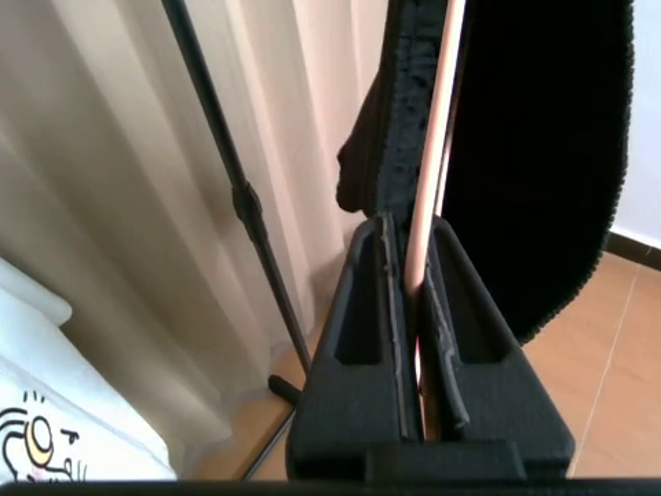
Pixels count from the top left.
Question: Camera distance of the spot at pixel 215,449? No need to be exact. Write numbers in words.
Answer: one hundred twenty-three centimetres

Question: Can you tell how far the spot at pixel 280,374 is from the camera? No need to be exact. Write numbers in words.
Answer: one hundred thirty-six centimetres

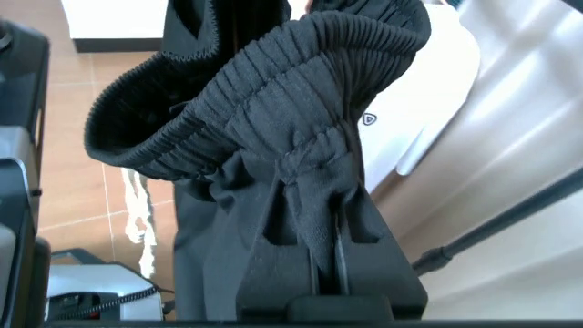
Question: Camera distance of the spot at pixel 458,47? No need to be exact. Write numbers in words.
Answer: sixty-nine centimetres

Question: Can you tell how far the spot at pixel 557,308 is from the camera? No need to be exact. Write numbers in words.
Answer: fifty-eight centimetres

